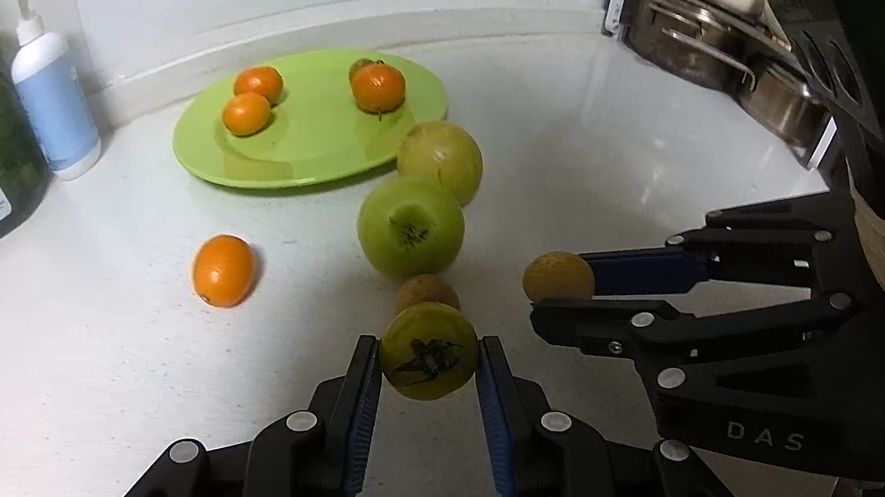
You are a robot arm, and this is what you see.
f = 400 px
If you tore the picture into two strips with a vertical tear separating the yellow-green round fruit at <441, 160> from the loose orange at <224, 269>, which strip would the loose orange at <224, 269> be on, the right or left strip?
Left

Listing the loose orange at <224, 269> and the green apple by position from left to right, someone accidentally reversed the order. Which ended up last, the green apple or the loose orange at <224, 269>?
The loose orange

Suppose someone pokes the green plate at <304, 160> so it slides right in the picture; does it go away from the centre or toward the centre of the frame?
Toward the centre

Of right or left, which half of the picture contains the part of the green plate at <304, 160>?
Left

